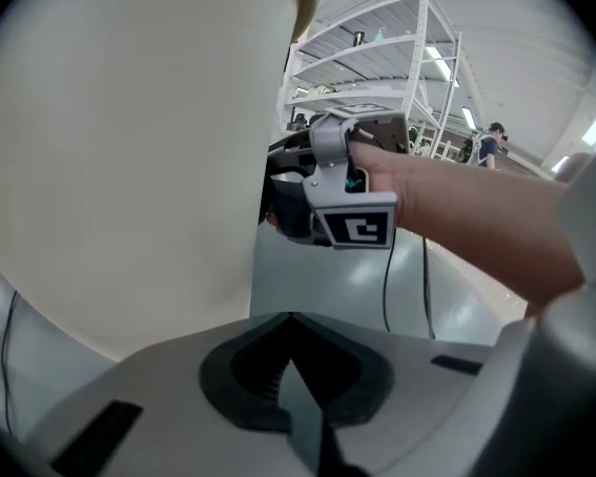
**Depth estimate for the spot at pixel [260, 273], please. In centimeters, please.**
37.6 centimeters.

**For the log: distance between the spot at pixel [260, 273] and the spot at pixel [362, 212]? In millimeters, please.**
324 millimeters.

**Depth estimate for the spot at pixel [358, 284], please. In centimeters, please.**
42.2 centimeters.

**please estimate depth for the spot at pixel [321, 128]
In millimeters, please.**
117 millimeters.

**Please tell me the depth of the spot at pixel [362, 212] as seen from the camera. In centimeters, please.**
9.9 centimeters.

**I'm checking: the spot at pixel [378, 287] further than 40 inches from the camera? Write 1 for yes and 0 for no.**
0

